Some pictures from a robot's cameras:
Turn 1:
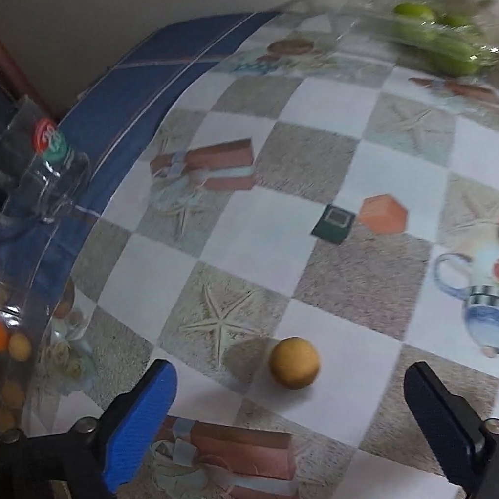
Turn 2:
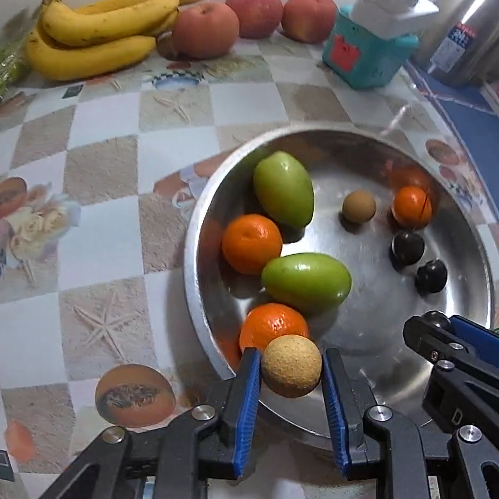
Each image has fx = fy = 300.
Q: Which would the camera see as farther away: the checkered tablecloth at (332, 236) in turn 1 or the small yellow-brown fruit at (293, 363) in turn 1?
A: The checkered tablecloth.
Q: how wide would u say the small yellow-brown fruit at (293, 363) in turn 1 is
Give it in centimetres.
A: 2.5 cm.
